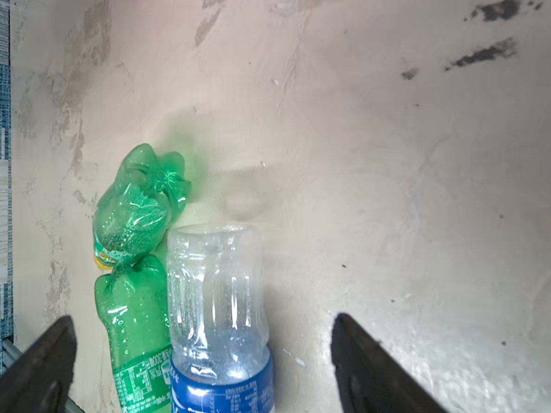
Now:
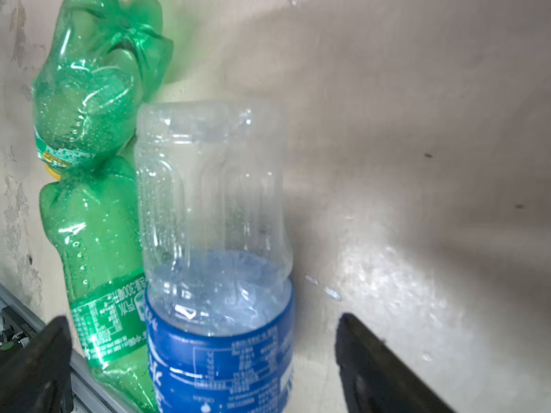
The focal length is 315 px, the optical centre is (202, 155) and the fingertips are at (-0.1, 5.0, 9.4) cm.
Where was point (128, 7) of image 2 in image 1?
[163, 162]
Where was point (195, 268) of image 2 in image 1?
[203, 337]
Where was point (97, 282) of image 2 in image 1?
[134, 352]
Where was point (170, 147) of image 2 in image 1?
[188, 261]
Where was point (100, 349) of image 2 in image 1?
[135, 406]
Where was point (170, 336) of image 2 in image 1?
[187, 386]
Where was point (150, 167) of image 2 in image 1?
[176, 271]
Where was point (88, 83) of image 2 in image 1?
[137, 212]
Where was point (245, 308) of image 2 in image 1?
[234, 367]
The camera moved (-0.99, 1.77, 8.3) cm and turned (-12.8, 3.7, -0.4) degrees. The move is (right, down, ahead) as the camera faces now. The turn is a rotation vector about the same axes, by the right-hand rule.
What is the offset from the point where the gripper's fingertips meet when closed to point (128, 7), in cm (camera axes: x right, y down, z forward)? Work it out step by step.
Same point in image 1: (163, 162)
Lens distortion: small, but non-square pixels can throw off triangulation
Depth by eye ≈ 14.9 cm
Right of the camera ≈ -3.5 cm
Down from the camera ≈ -6.6 cm
From the fingertips = (right, down, depth) − fingertips = (-3.5, -6.6, 14.9) − (-0.1, 5.0, 9.4) = (-3.4, -11.6, 5.5) cm
Would the fingertips close on that exact spot? no
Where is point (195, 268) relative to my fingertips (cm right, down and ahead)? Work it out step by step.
Same point in image 1: (203, 337)
Lens distortion: small, but non-square pixels can throw off triangulation
Depth by eye ≈ 10.3 cm
Right of the camera ≈ -0.2 cm
Down from the camera ≈ 3.5 cm
From the fingertips = (right, down, depth) − fingertips = (-0.2, 3.5, 10.3) − (-0.1, 5.0, 9.4) = (-0.1, -1.5, 0.9) cm
Would the fingertips close on that exact spot? maybe
